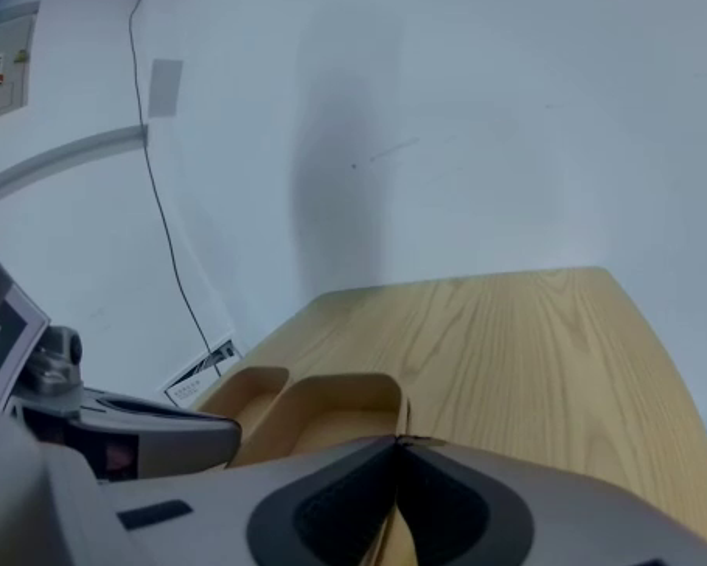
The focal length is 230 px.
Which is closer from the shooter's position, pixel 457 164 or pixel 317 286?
pixel 457 164

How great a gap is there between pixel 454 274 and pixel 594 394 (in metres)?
0.31

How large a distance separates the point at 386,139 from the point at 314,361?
0.37 meters

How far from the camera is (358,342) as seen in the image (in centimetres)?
32.4

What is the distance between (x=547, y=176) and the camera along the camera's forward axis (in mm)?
257

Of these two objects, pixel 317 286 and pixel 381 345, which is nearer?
pixel 381 345

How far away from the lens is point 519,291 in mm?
279

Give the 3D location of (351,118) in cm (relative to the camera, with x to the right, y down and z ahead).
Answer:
(-1.1, -29.4, 39.2)

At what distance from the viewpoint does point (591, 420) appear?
93 millimetres

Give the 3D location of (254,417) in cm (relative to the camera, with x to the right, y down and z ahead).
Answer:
(-12.6, 15.7, 25.1)

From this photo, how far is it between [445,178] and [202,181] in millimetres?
745

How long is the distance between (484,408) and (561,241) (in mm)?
297

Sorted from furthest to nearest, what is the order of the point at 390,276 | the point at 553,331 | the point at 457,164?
1. the point at 390,276
2. the point at 457,164
3. the point at 553,331

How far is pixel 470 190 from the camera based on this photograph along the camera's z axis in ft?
1.09

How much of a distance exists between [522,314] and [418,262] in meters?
0.23

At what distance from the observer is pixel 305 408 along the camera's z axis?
17.1 centimetres

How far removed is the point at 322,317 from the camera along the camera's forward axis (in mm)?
462

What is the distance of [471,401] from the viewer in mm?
160

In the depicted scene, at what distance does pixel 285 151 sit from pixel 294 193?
0.09 m

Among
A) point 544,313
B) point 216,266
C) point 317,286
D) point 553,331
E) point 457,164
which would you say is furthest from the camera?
point 216,266

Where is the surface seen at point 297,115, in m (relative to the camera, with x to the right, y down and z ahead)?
(-0.122, -0.342, 0.445)

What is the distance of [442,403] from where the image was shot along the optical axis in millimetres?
173

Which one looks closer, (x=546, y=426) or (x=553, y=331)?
(x=546, y=426)
